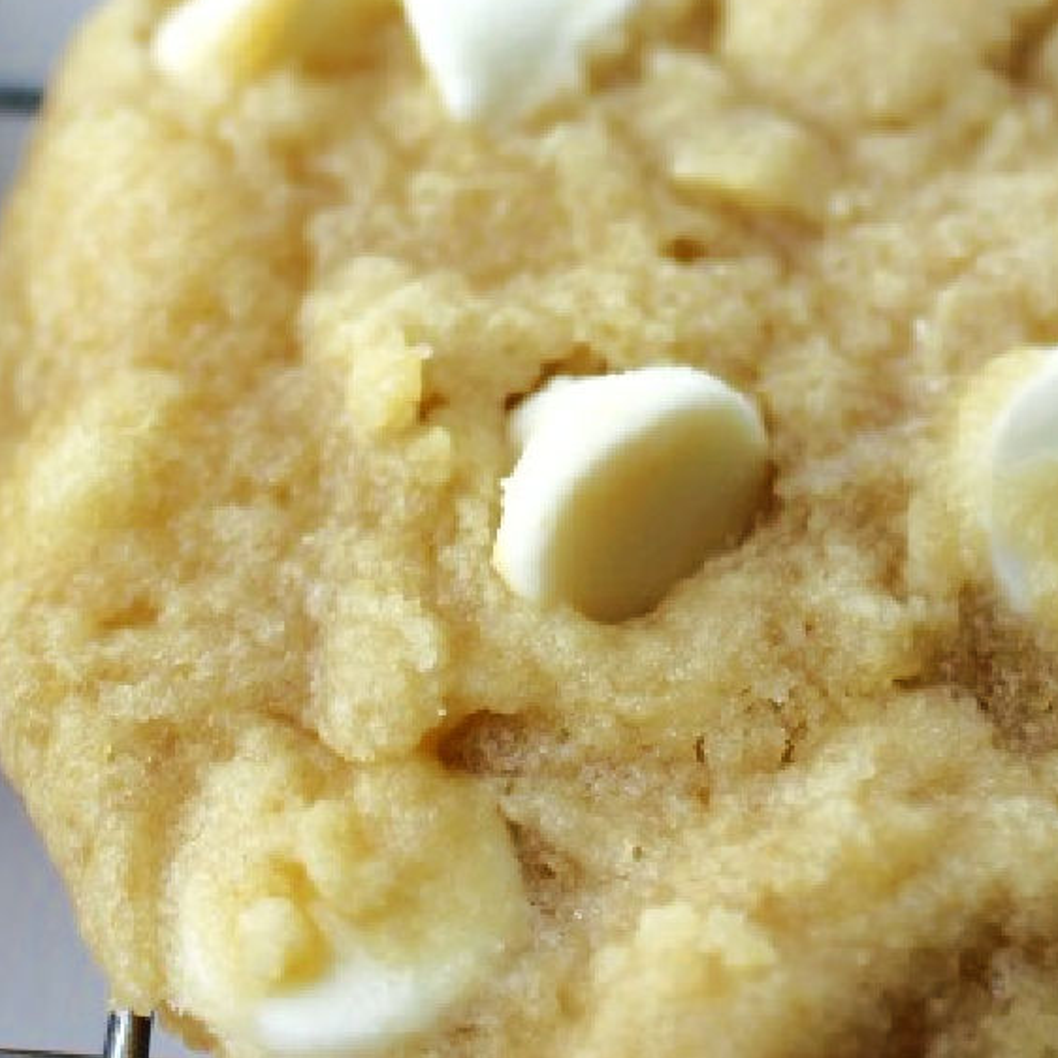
Checking: how far is the white chocolate chip @ (373, 955) from the cookie @ (866, 477) (mm)?
roughly 26 mm
What is the depth value of the cookie @ (866, 477) (mm)?
roughly 156 mm
What's the straight distance from the surface at (113, 765) over to the surface at (607, 172) (mm)?
roughly 31 mm
